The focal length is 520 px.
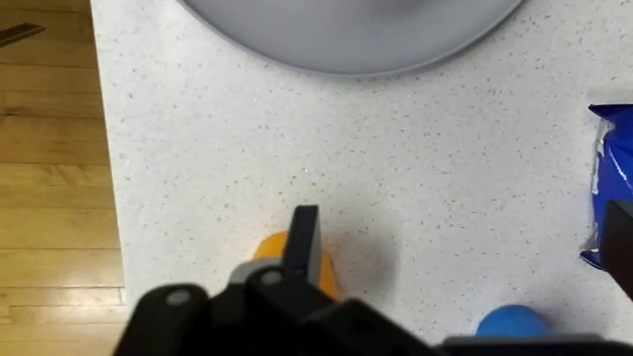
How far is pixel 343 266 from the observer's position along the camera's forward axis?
0.401 meters

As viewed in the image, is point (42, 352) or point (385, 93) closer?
point (385, 93)

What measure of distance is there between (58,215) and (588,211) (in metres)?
1.275

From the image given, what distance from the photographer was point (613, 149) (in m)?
0.335

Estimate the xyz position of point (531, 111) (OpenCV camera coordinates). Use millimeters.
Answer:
(149, -46, 352)

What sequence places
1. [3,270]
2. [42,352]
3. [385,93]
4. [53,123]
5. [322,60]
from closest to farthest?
[322,60] < [385,93] < [53,123] < [3,270] < [42,352]

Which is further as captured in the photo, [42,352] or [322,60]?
[42,352]

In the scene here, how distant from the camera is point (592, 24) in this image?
0.327 meters

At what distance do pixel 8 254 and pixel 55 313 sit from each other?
205 mm

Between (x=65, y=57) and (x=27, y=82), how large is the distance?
0.346 feet

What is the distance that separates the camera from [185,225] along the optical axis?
381 millimetres

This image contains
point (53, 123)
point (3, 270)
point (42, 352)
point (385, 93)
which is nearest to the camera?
point (385, 93)

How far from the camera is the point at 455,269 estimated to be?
405mm

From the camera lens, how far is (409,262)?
0.401 meters

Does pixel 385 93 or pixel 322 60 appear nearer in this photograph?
pixel 322 60

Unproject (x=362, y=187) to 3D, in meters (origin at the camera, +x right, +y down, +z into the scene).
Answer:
(0.033, 0.007, 0.373)

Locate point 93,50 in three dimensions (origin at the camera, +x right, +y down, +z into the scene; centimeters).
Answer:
(-48.0, -27.7, 118.1)

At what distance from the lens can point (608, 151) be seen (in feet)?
1.112

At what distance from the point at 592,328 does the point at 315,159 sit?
0.944ft

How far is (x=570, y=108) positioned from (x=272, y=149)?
20.8 cm

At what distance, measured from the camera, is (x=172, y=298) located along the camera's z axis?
0.358 feet

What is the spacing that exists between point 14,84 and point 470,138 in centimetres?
115.5

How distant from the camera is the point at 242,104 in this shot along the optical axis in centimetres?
34.5
